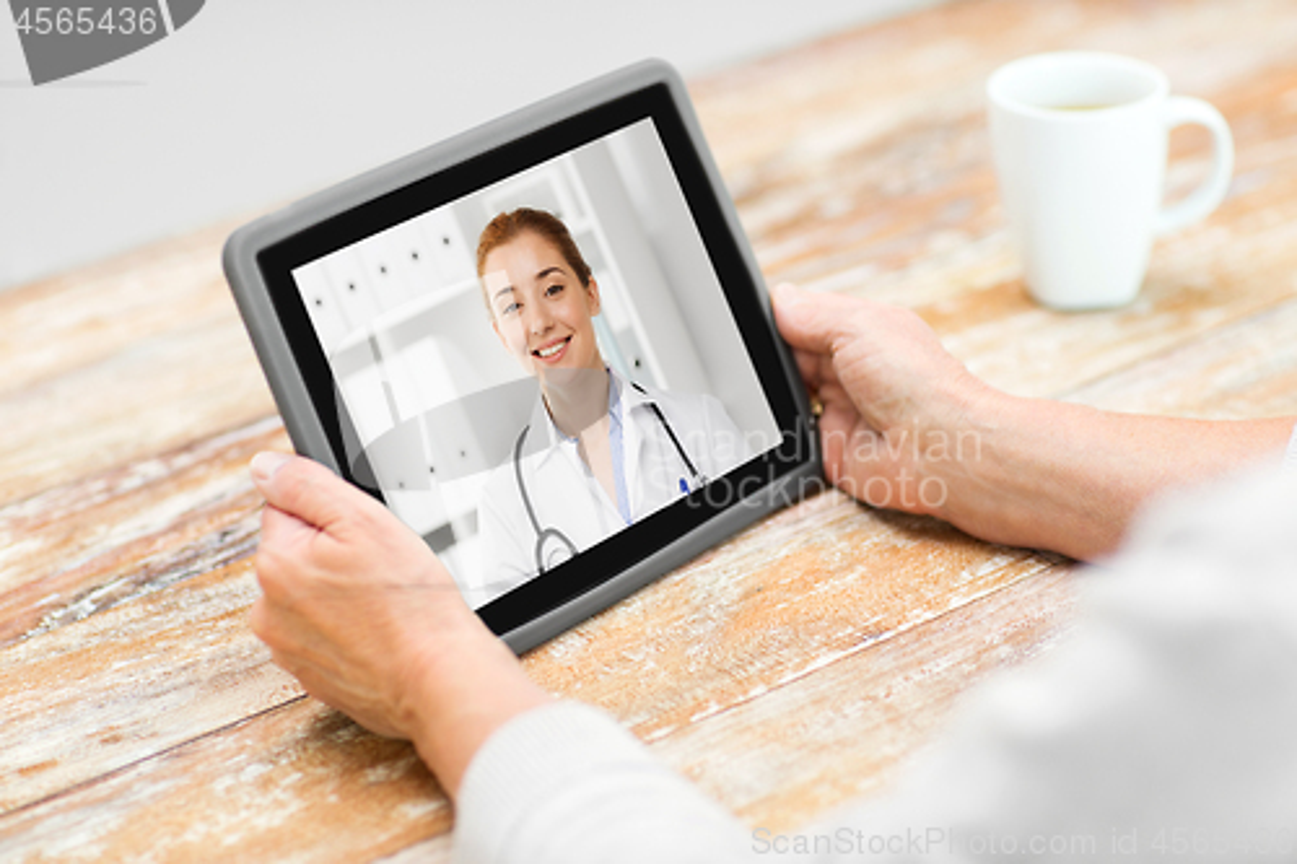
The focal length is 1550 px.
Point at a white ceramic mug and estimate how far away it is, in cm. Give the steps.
Position in the image: (1093, 169)
Edge pixels: (1088, 53), (1098, 307)
Size in the image = sqrt((1098 - 1088)**2 + (307 - 53)**2) = 254 px
Actual size ~ 11.9 cm
Depth = focal length * actual size / size in the image = 1550 * 11.9 / 254 = 72.6 cm
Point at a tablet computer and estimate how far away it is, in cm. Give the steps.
Position in the image: (535, 348)
Edge pixels: (276, 214), (800, 494)
Size in the image = sqrt((800 - 276)**2 + (494 - 214)**2) = 594 px
Actual size ~ 22.5 cm
Depth = focal length * actual size / size in the image = 1550 * 22.5 / 594 = 58.7 cm
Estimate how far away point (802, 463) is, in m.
0.650
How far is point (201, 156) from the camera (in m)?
0.990
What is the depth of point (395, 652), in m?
0.526
